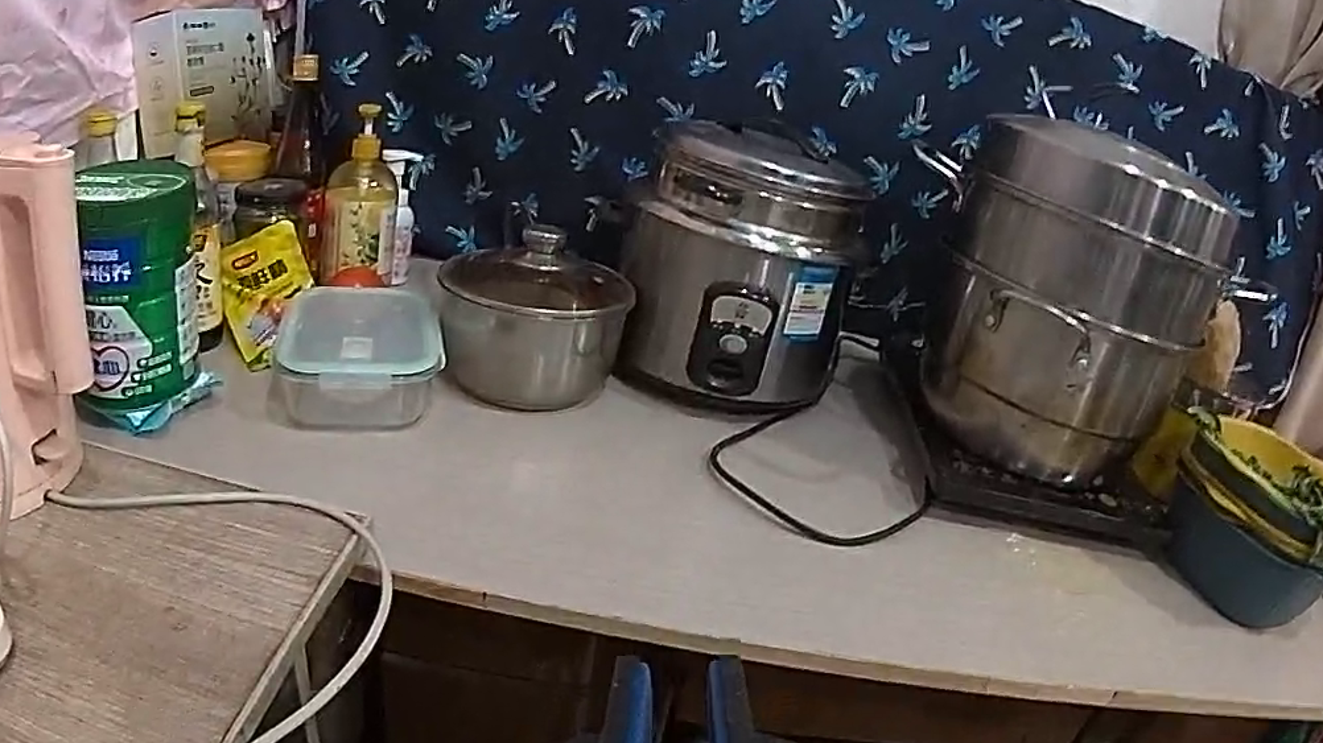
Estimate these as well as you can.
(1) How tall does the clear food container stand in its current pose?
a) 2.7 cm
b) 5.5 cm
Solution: b
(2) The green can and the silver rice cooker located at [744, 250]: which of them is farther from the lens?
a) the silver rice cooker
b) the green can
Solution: a
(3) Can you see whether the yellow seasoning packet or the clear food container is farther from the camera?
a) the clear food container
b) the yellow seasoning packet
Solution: b
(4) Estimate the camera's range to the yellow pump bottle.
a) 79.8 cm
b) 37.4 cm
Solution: a
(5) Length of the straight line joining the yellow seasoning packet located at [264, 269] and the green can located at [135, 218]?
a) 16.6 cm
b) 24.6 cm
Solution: b
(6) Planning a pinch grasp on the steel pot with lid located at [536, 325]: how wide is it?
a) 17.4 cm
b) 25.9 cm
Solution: a
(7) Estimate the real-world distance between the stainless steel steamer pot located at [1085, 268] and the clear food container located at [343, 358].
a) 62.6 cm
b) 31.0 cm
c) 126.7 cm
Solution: a
